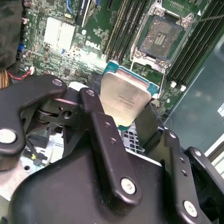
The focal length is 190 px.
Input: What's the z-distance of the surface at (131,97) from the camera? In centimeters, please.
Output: About 14.5 cm
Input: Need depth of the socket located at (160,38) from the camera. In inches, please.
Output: About 12.0 in
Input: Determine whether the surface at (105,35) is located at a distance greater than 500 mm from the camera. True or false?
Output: False
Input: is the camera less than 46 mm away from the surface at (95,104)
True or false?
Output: False
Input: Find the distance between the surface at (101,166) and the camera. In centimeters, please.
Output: About 6.7 cm
